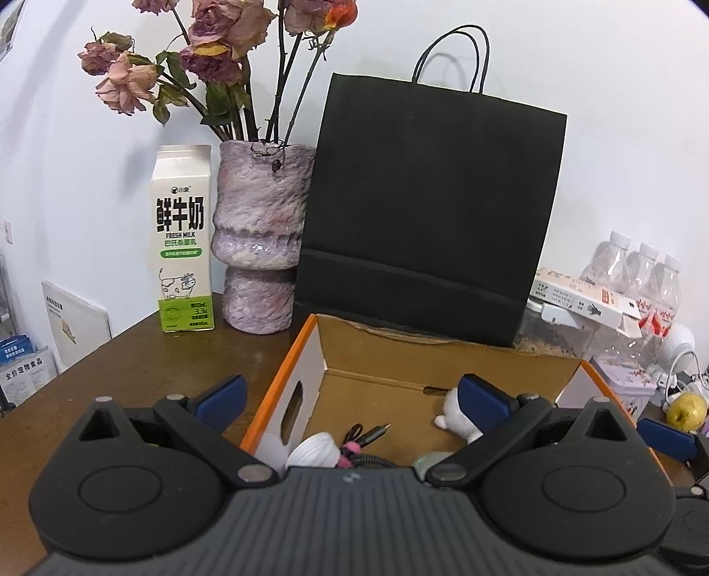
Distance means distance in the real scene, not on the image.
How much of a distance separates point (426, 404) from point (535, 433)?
10.54 inches

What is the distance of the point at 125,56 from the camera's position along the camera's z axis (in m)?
0.21

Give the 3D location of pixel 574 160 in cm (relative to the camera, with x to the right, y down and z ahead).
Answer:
(29.7, -18.0, 34.5)

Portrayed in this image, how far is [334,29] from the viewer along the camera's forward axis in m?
0.18

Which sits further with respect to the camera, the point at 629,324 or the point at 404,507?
the point at 629,324

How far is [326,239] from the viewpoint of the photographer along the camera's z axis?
351 millimetres

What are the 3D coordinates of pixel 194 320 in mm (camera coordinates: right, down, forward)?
(-203, 33, 389)

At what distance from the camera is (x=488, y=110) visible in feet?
0.87

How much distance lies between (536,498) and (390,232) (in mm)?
305

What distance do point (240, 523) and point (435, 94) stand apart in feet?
1.14

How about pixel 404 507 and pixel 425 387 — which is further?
pixel 425 387

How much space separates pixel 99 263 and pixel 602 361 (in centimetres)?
98.3

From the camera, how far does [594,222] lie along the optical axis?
363 mm

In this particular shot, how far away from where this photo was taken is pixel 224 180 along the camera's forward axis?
339mm

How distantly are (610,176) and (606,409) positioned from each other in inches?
16.99

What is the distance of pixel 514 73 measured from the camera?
32.5 centimetres

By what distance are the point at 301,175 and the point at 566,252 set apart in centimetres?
36.4

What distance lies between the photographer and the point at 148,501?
43mm

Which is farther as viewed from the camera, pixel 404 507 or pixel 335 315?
pixel 335 315

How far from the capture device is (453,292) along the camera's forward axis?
0.33 m

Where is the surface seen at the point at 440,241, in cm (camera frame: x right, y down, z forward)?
(8.8, -5.4, 32.2)

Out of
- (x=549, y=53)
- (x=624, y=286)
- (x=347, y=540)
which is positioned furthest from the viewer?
(x=624, y=286)

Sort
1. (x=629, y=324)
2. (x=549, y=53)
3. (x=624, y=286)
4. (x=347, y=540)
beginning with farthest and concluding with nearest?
(x=624, y=286), (x=549, y=53), (x=629, y=324), (x=347, y=540)
